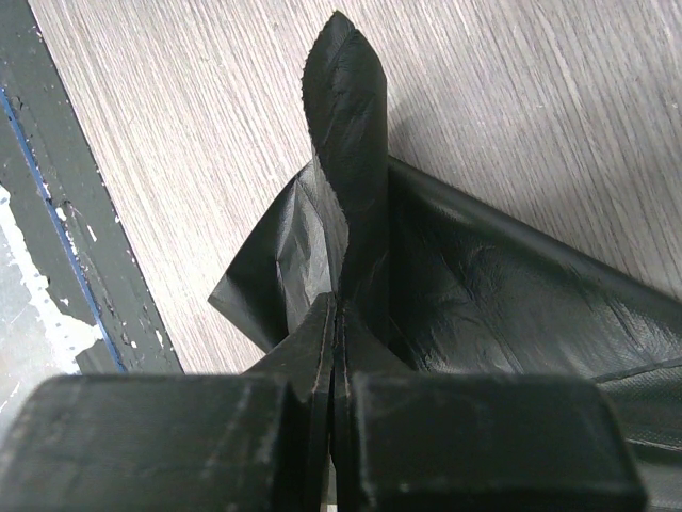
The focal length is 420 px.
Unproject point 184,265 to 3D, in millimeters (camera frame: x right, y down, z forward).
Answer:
(-106, 6, 279)

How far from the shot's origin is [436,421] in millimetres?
32

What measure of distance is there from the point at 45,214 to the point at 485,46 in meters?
0.329

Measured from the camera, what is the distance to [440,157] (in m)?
0.203

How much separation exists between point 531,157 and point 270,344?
0.178 m

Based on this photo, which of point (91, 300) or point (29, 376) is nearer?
point (91, 300)

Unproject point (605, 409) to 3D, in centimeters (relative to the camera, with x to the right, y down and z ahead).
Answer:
(2.2, 1.3, 3.4)

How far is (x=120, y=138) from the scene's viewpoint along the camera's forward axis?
278 millimetres

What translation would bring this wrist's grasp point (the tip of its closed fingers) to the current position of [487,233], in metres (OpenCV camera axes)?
(0.072, -0.029, 0.050)

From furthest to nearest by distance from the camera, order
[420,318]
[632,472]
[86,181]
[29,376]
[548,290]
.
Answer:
[29,376]
[86,181]
[420,318]
[548,290]
[632,472]

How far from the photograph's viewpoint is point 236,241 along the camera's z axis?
260 mm

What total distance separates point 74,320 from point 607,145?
1.237 ft

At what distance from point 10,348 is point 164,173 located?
253 mm

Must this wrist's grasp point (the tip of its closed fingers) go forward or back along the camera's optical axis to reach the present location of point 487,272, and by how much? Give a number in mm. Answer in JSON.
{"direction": "forward", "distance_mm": 55}

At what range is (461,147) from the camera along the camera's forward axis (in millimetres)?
199

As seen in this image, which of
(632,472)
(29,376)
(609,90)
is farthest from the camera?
(29,376)

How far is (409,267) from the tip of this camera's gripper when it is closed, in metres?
0.082

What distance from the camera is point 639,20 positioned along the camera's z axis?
6.46 inches

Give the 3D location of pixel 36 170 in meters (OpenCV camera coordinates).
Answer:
(-0.233, -0.065, 0.315)

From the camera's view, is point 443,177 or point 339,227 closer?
point 339,227

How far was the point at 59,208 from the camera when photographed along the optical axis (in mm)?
316

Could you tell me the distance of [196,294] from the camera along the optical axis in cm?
28.1

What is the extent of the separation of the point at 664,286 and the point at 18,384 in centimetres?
49.4

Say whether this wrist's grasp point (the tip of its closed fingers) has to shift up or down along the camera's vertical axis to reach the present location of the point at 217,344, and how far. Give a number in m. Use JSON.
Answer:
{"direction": "down", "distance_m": 0.042}

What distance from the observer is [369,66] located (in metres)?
0.141

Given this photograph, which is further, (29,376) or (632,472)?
(29,376)

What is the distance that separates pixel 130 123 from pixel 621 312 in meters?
0.300
